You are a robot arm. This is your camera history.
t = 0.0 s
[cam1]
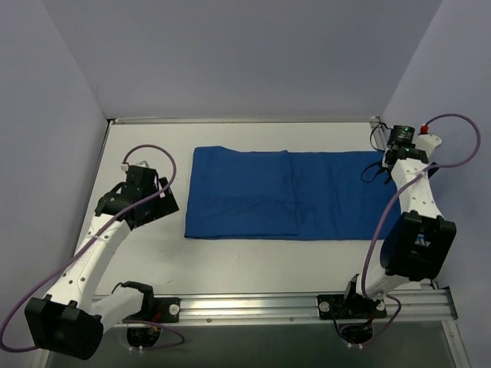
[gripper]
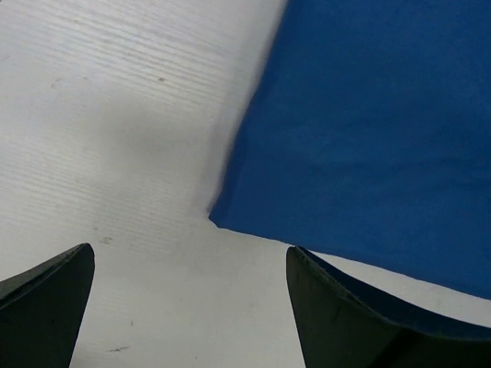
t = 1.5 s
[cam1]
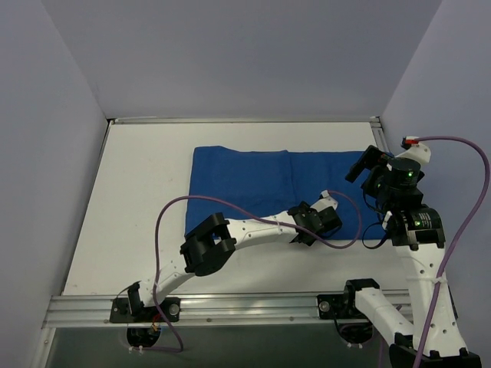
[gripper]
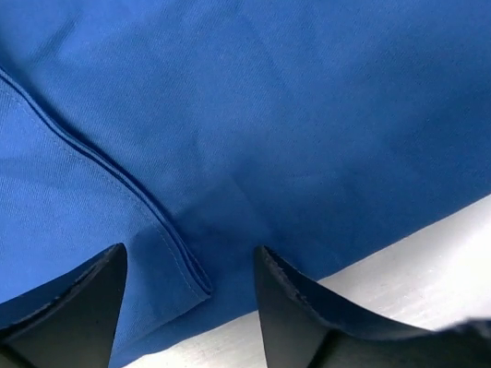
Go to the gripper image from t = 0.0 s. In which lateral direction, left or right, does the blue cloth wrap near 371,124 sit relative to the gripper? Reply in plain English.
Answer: Right.
